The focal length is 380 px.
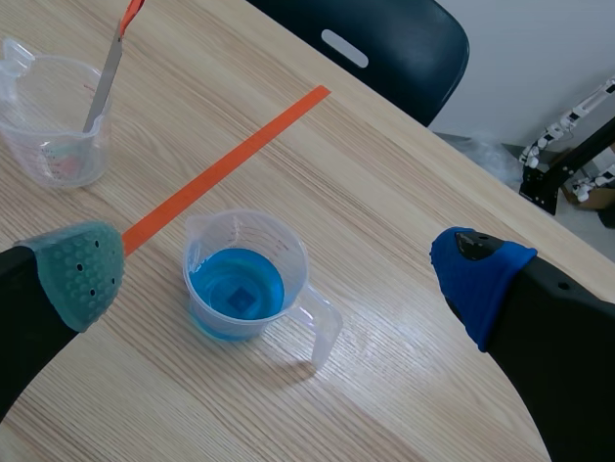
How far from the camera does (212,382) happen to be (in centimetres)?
31.6

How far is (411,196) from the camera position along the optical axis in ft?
1.614

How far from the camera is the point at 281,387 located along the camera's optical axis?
1.083ft

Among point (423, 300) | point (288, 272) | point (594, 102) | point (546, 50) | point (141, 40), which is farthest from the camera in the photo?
point (594, 102)

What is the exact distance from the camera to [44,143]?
29.4cm

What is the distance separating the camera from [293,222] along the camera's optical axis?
1.375ft

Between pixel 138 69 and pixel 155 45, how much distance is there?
2.09 inches

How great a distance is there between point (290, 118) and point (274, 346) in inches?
11.54

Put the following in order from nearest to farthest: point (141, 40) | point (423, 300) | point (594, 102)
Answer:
point (423, 300)
point (141, 40)
point (594, 102)

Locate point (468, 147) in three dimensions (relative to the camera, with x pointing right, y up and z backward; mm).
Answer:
(720, 374, -1689)

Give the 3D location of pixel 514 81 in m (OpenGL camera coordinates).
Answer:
(0.785, 0.566, -1.420)

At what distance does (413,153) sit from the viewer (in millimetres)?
535

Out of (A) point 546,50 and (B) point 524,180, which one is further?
(B) point 524,180

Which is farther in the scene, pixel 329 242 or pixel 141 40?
pixel 141 40

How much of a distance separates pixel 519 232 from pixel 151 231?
467mm

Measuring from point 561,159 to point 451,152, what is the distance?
1455mm

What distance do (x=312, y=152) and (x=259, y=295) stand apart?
21.2 centimetres

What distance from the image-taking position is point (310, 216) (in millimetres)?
429

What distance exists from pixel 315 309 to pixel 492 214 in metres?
0.351

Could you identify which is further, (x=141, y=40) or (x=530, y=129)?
(x=530, y=129)

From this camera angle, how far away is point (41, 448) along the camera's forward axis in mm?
264

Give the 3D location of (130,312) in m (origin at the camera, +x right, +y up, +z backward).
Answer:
(-0.150, -0.069, -0.324)

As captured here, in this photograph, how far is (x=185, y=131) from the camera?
1.436 feet
